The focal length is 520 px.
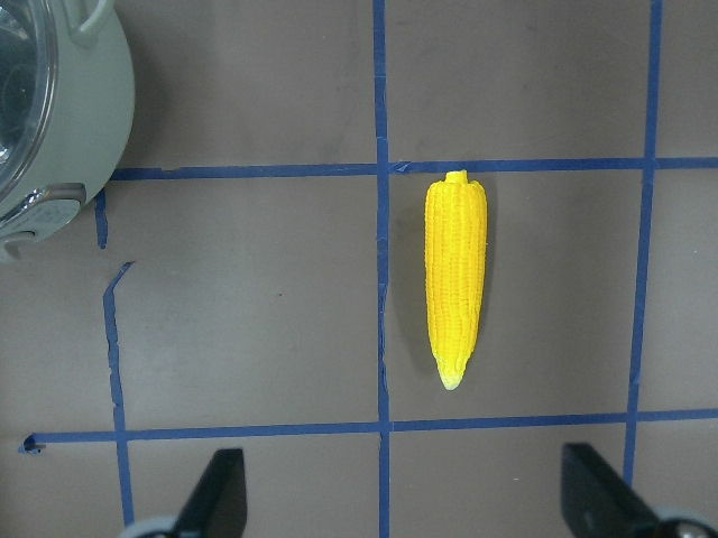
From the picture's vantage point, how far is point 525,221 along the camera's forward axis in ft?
1.532

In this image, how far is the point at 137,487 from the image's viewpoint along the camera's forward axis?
1.618 feet

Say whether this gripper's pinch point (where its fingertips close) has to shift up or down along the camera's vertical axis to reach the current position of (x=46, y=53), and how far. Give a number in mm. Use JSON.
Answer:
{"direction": "up", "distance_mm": 184}

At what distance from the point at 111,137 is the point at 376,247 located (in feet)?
0.748

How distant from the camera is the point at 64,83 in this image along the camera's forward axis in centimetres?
31.3

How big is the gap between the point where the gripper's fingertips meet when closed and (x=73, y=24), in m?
0.318

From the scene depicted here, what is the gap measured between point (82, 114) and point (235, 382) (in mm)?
257

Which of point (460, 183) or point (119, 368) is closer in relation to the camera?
point (460, 183)

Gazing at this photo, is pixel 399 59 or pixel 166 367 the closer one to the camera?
pixel 399 59

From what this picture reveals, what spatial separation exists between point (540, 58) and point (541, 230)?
147 mm

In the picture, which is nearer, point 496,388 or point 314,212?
point 314,212

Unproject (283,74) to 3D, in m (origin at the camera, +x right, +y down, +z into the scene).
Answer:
(-0.065, -0.166, 0.439)

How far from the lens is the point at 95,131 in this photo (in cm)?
36.3

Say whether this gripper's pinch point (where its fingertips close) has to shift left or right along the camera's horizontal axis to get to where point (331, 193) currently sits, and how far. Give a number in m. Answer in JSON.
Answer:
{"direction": "left", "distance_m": 0.038}

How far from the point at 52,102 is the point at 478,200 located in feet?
0.995

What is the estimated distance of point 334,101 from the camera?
0.445 metres

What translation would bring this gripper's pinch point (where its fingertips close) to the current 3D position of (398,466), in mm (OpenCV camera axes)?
(25, 130, 339)

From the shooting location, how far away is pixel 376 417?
0.491 m

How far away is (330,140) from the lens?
1.475 feet

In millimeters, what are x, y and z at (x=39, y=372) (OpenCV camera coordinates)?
(-291, 93, 472)

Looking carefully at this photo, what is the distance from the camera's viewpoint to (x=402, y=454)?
0.498 m

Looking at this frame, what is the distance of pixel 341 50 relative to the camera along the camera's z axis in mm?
438

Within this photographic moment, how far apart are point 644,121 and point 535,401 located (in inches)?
10.71

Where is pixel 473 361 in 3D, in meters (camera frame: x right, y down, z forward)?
(0.106, 0.085, 0.486)

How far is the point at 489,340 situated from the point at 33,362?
0.417 m
